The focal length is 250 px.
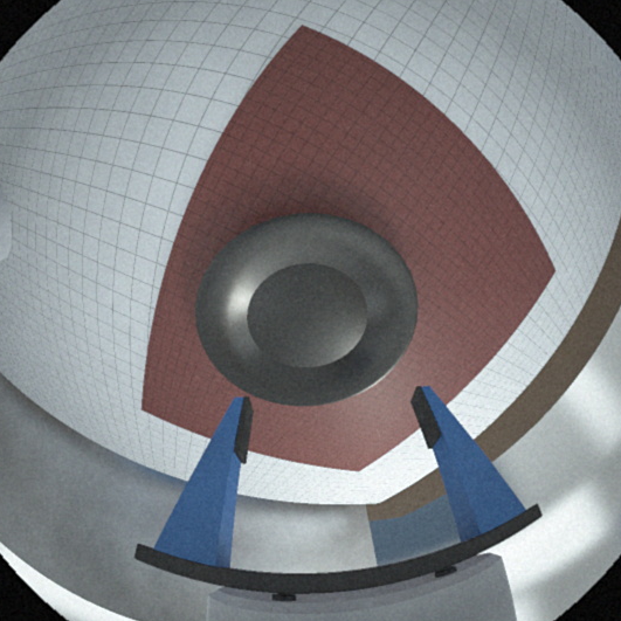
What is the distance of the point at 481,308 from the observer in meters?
0.200

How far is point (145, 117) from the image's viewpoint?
107mm

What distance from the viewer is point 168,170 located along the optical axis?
130 mm

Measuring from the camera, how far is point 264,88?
0.109 metres

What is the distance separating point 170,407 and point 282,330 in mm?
180

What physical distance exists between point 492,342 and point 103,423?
1.856 feet

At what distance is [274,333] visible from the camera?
193 millimetres

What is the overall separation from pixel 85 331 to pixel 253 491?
405 mm

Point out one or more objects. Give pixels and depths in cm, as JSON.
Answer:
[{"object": "plate", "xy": [306, 309], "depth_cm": 18.4}]

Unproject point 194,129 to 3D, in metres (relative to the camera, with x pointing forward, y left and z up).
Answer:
(0.119, 0.077, 0.119)

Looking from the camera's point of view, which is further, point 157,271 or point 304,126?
point 157,271

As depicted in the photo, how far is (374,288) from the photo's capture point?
17.4cm

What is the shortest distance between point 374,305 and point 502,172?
0.164 meters

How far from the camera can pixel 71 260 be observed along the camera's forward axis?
0.490 ft

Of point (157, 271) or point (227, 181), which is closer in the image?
point (227, 181)

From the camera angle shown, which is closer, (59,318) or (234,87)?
(234,87)

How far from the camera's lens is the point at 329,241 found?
0.495 feet

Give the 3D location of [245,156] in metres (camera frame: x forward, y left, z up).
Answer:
(0.131, 0.042, 0.098)
